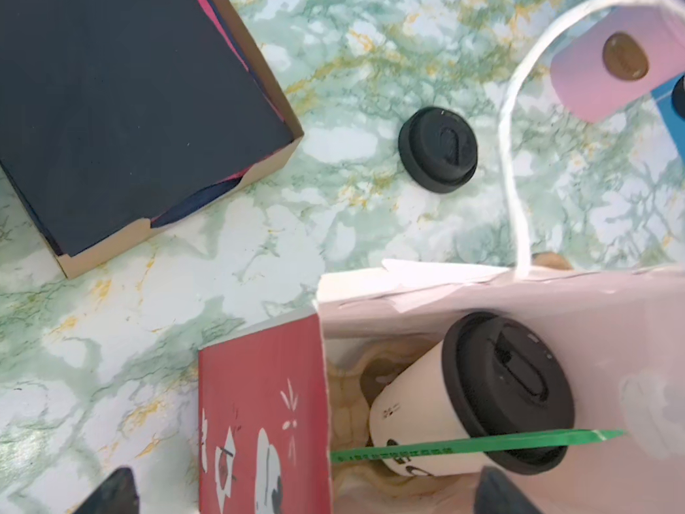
If this photo were printed across a two-page spread, which page would the brown box at (100, 254) be on, right or left?
left

A gripper heading camera-right to come level with the black lid at (507, 392) halts here. Which error is this, stopped short or overshot?
stopped short

